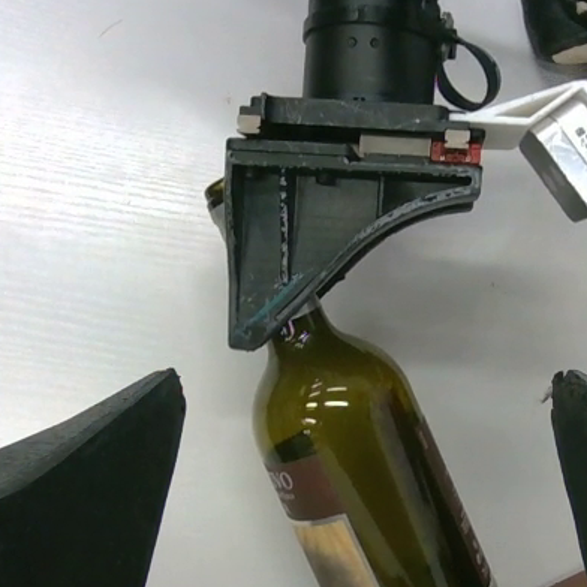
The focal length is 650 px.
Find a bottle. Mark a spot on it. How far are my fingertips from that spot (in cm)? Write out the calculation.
Where the fingertips would meet: pixel (365, 383), depth: about 15.0 cm
Bottle: pixel (355, 469), depth: about 26.1 cm
Forward = object depth - fingertip depth = 26.1 - 15.0 = 11.1 cm
Right of the fingertips: about -0.5 cm
Down from the fingertips: about 4.7 cm
Total distance = sqrt(forward^2 + right^2 + down^2) = sqrt(11.1^2 + (-0.5)^2 + 4.7^2) = 12.1 cm
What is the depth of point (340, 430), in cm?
26.0
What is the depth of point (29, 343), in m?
0.333
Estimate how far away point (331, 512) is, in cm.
26.5
